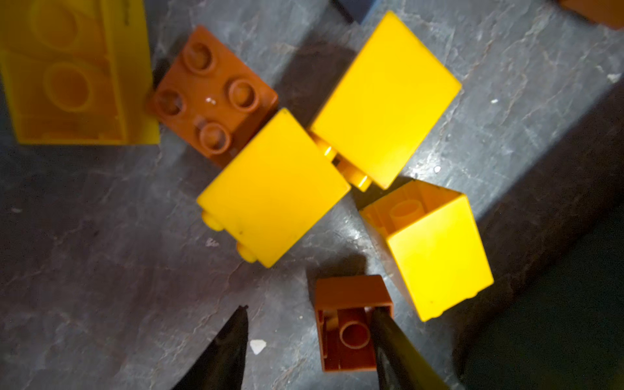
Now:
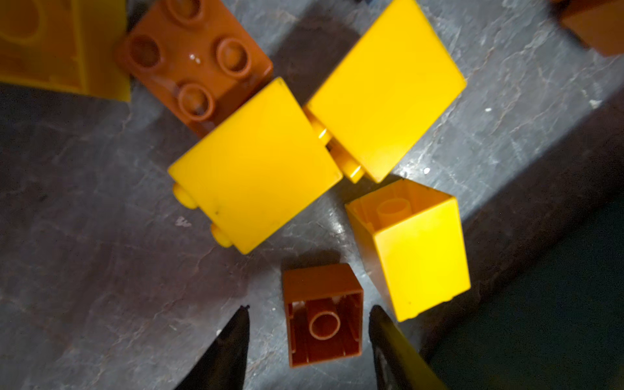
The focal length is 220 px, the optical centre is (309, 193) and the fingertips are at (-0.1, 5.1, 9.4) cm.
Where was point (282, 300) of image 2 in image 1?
[309, 308]
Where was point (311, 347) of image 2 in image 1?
[343, 355]
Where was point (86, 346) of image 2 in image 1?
[138, 361]
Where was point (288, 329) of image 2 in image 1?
[319, 336]
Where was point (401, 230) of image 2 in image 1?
[413, 231]
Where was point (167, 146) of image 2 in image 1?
[193, 176]
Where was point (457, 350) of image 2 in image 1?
[490, 347]
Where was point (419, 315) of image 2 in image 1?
[444, 314]
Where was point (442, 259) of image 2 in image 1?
[460, 256]
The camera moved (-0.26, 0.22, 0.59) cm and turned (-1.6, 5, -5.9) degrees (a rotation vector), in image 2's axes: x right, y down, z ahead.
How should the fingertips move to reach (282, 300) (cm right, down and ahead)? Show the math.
In image 1: (309, 308)
Lens distortion: small
Without the rotation = (309, 308) rotated by (1.6, -5, 5.9) degrees = (278, 299)
Shift in x = 278 - 282 = -4 px, too small to triangulate
Depth by eye ~ 11.1 cm
Right of the camera ~ -1.4 cm
Down from the camera ~ 5.0 cm
Offset = (right, down, depth) - fingertips = (-1.4, 5.0, 11.1) - (-0.1, 5.1, 9.4) = (-1.3, -0.1, 1.7) cm
Would closing now pinch that exact spot? no
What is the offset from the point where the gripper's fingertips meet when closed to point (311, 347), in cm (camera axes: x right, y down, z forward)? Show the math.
In image 1: (343, 355)
Lens distortion: small
Without the rotation = (343, 355) rotated by (1.6, -5, 5.9) degrees = (307, 346)
Shift in x = 307 - 311 = -4 px, too small to triangulate
Depth by eye ~ 9.7 cm
Right of the camera ~ 0.1 cm
Down from the camera ~ 6.4 cm
Offset = (right, down, depth) - fingertips = (0.1, 6.4, 9.7) - (-0.1, 5.1, 9.4) = (0.2, 1.3, 0.3) cm
Would closing now pinch that exact spot? maybe
